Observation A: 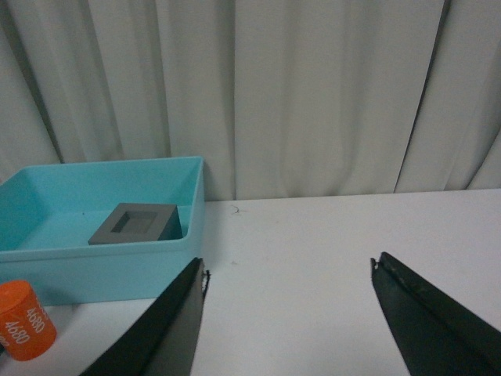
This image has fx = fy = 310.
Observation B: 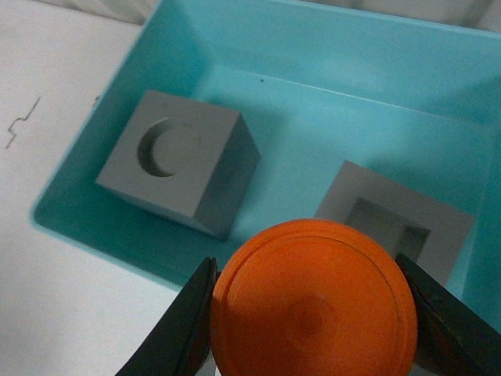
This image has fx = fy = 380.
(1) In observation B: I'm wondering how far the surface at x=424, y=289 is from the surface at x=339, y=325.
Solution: Approximately 1.9 cm.
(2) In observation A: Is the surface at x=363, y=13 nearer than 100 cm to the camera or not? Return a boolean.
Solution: True
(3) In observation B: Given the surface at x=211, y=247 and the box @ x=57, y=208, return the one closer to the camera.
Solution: The box @ x=57, y=208 is closest.
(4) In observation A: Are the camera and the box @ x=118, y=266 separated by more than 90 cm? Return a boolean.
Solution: False
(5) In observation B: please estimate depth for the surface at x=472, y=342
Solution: 6.7 cm, roughly.
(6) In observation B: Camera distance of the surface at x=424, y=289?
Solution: It's about 8.0 cm away.
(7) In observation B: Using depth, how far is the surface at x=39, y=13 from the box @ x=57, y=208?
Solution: My estimate is 36.4 cm.
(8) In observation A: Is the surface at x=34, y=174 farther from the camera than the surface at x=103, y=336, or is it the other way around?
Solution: I'd go with the surface at x=34, y=174.
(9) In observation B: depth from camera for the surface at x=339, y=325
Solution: It's roughly 8.3 cm from the lens.
